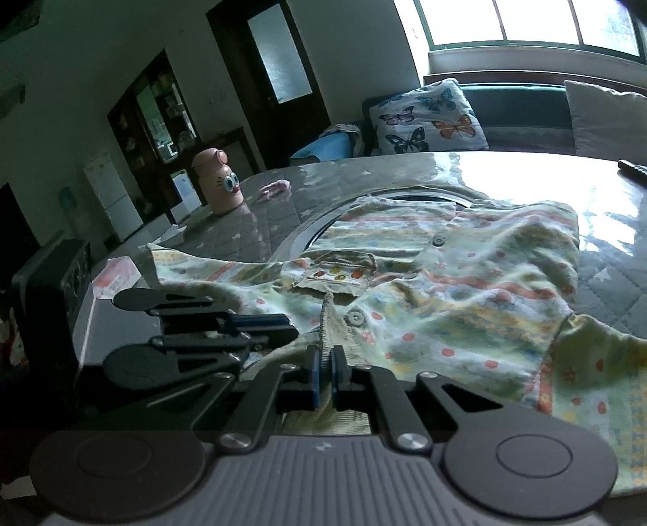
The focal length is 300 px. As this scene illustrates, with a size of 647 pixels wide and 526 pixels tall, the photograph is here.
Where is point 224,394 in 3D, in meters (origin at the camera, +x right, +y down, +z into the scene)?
(-0.029, 0.034, 0.081)

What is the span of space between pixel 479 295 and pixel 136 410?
25.1cm

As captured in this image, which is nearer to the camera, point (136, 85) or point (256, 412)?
point (256, 412)

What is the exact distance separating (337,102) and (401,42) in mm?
692

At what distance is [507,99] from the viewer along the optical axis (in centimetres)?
127.7

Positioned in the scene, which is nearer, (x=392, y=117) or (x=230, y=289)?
(x=230, y=289)

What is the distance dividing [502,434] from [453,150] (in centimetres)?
165.2

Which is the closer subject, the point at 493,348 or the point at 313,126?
the point at 493,348

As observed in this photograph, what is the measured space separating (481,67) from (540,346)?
8.361 feet

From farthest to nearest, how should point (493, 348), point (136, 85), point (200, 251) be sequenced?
point (136, 85)
point (200, 251)
point (493, 348)

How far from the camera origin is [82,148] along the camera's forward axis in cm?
307.5

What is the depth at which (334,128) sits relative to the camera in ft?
5.771

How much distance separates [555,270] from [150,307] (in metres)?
0.353

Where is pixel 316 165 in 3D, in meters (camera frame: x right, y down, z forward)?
(-0.020, -0.303, 0.756)

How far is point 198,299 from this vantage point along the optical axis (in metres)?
0.236

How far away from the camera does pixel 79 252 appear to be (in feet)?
0.496

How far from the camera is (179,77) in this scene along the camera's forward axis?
2.408 meters

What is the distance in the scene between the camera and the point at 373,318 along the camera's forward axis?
24.2cm

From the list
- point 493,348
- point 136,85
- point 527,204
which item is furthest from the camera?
point 136,85

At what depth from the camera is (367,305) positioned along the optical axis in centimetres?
25.4

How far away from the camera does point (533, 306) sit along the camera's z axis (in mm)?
203

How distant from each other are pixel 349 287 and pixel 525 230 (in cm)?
20.2

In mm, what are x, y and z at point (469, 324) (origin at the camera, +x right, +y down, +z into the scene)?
(114, 35, 215)
